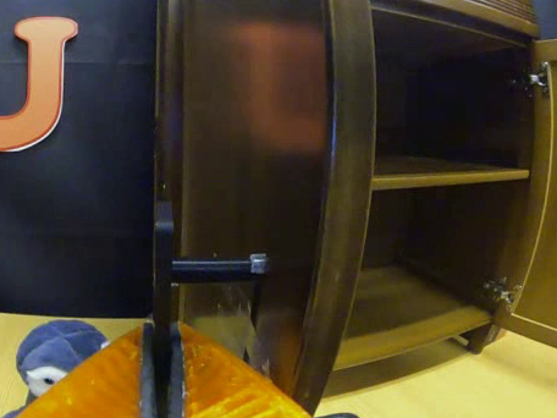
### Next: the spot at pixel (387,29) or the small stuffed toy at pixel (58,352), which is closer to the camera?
The small stuffed toy at pixel (58,352).

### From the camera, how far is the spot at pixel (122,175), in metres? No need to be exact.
0.71 m.

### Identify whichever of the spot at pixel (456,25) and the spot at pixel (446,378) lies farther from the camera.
The spot at pixel (446,378).

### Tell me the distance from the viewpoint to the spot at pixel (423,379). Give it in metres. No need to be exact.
0.55 m.

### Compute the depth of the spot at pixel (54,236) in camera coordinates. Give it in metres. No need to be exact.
0.67 m.

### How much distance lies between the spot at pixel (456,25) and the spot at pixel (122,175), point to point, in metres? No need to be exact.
0.65 m.

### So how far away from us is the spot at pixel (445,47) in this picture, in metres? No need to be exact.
0.55 m.

